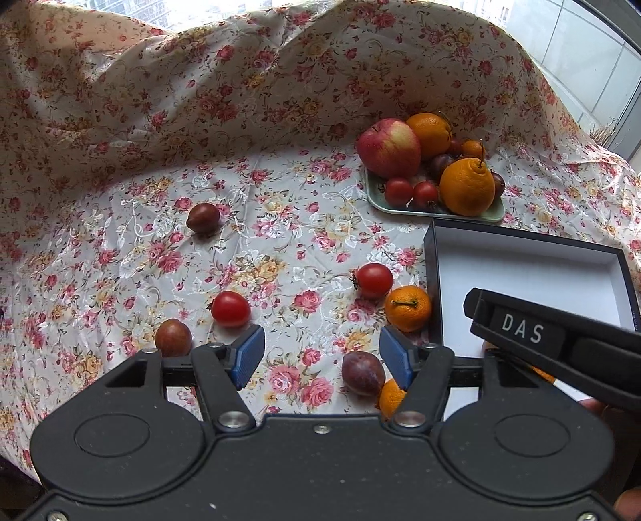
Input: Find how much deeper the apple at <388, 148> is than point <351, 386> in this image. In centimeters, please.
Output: 8.3 cm
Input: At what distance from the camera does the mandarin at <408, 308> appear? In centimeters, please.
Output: 25.2 cm
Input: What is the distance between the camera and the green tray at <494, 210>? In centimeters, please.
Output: 34.5 cm
